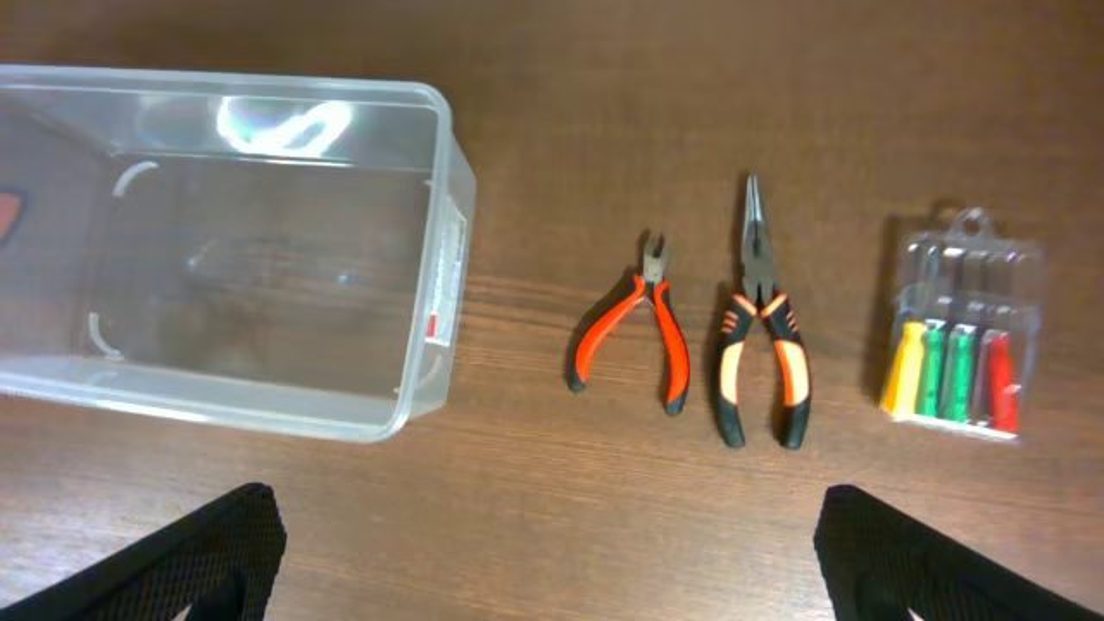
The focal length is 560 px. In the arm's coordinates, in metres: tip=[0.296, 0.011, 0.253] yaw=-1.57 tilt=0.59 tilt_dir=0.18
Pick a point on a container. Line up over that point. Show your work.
Container: pixel (238, 207)
Spot straight below the gripper: (597, 428)
Offset right in the picture: about -0.261 m
Offset up in the picture: about 0.154 m
Picture right, in the arm's axes = (cos(yaw), sin(yaw)) = (cos(-1.57), sin(-1.57)) = (0.001, -1.000)
Picture up, in the arm's axes = (-sin(yaw), cos(yaw)) = (1.000, 0.001)
Move = offset right * picture right + offset up * picture up = -0.261 * (0.001, -1.000) + 0.154 * (1.000, 0.001) = (0.154, 0.261) m
Target = tip + move = (0.296, 0.011) + (0.154, 0.261) = (0.450, 0.272) m
Distance to move = sqrt(0.154^2 + 0.261^2) = 0.303 m
Lined up before the move (within 0.02 m)? 0.303 >= 0.02, so no
